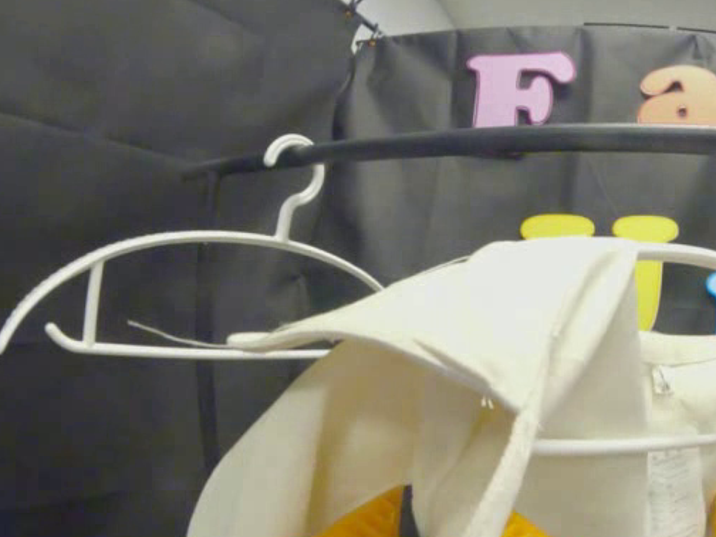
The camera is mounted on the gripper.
camera proximity point column 320, row 216 vs point column 502, row 215: point column 502, row 215
farther from viewpoint point column 303, row 43 vs point column 594, row 51: point column 303, row 43
point column 628, row 235 ↔ point column 502, row 215 distance: 27 cm
point column 628, row 68 distance to camera: 84 cm
point column 216, row 141 vs point column 628, row 235 depth delta: 12 cm
Euclidean point column 594, row 51–point column 216, row 141: 92 cm
d(point column 628, row 68, point column 320, row 216): 86 cm
